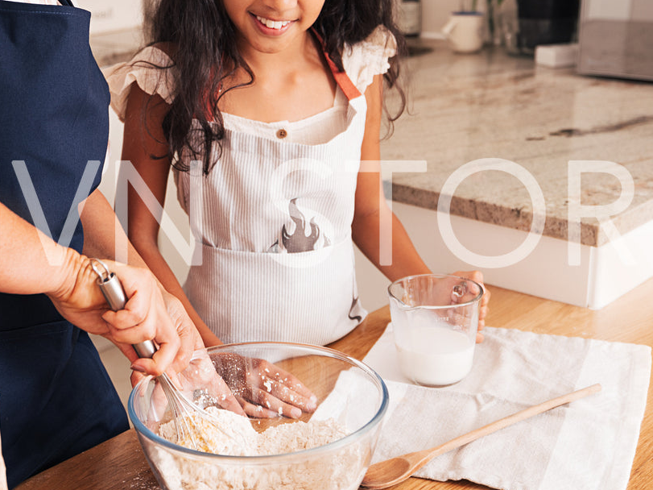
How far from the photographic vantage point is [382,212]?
1.31m

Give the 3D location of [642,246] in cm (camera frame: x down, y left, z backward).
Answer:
(0, -44, -129)

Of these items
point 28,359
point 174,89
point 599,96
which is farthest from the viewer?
point 599,96

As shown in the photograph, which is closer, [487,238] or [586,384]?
[586,384]

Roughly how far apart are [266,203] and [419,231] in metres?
0.33

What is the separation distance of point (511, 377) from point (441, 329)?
96 mm

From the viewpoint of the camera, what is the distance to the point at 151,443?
683 mm

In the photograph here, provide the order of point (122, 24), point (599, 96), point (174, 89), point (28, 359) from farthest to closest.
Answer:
1. point (122, 24)
2. point (599, 96)
3. point (174, 89)
4. point (28, 359)

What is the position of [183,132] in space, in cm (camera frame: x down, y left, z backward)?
(-15, 19, -116)

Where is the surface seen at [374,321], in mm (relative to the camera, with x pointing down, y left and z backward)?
(94, -58, -1128)

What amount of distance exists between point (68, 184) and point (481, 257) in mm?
698

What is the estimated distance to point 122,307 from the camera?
2.34 ft

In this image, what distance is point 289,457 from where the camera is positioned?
0.65 m

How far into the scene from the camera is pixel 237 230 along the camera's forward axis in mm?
1217

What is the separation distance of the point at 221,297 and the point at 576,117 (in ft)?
3.02

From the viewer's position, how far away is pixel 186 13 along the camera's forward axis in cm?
112

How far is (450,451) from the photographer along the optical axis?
0.83 metres

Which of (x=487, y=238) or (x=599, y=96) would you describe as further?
(x=599, y=96)

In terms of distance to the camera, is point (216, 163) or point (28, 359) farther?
point (216, 163)

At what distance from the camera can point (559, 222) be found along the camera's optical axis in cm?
123

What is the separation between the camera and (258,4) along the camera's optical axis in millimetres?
1074

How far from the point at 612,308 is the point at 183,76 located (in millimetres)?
630

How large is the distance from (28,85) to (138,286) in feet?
0.64
